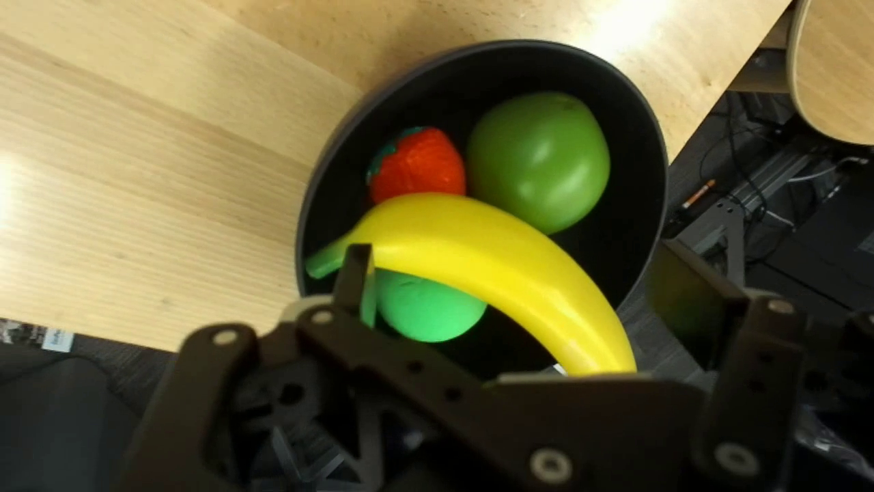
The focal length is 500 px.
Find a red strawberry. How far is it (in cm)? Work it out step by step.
Pixel: (420, 164)
Edge pixels: (378, 168), (462, 159)
Apparent size = sqrt((462 - 378)^2 + (168 - 159)^2) = 84 px
Physical size ≈ 3.7 cm
Depth = focal length * physical size / apparent size = 500 * 3.7 / 84 = 22.0 cm
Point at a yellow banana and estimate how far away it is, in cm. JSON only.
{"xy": [477, 239], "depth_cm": 18.4}
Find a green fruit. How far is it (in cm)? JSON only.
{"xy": [539, 160], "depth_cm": 21.2}
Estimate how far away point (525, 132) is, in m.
0.213
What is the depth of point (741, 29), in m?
0.273
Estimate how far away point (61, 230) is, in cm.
22.0
